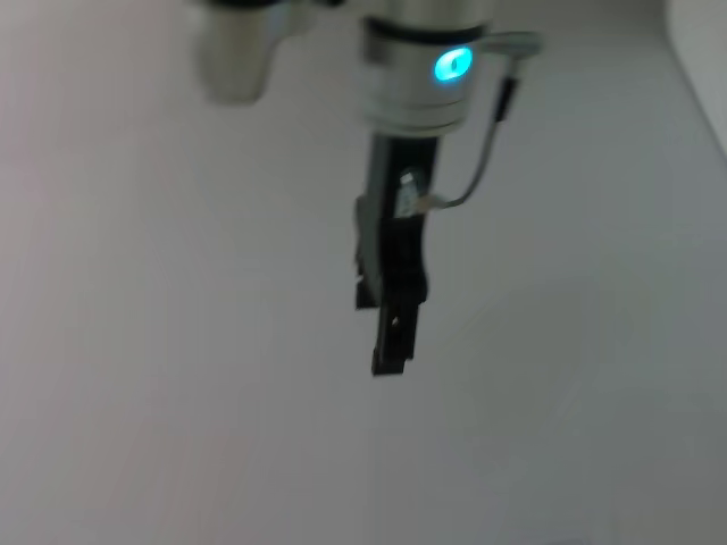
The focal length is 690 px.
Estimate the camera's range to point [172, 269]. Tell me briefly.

The distance from the camera to point [172, 269] is 19.8 in.

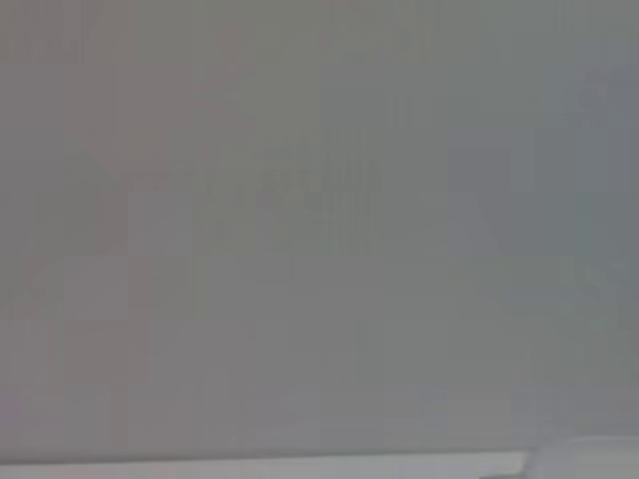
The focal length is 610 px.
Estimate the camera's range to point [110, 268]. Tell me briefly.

The distance from the camera to point [110, 268] is 16.1 in.

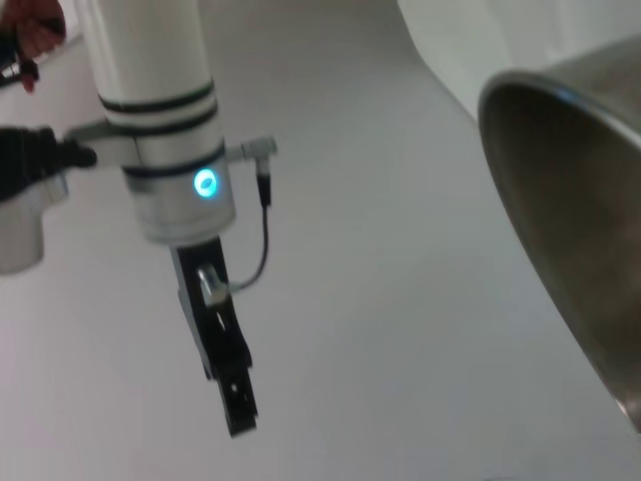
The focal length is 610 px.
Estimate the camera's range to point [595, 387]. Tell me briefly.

The distance from the camera to point [595, 387] is 17.6 in.

